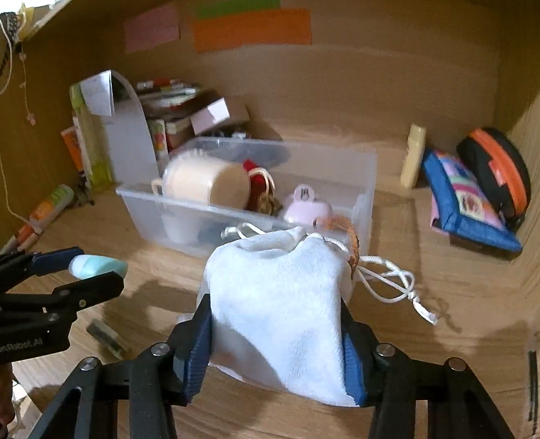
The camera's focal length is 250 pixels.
The distance from the blue pouch at (467,204) to the beige stick at (413,155) is 0.131 m.
The vector from the white drawstring pouch at (274,306) to point (84,326) has a length of 0.215 m.
The estimated distance from point (383,295) to point (173,111) is 0.371 m.
The blue pouch at (467,204) is more remote from the camera than the white drawstring pouch at (274,306) by 0.125 m.
Along the camera's viewing axis, the beige stick at (413,155) is 0.324 m out.
Judging by eye, point (84,326) is 0.182 m from the camera.
In camera coordinates, point (173,111) has a depth of 0.345 m.
Between point (409,421) and point (96,226), the one closer to the camera is point (409,421).
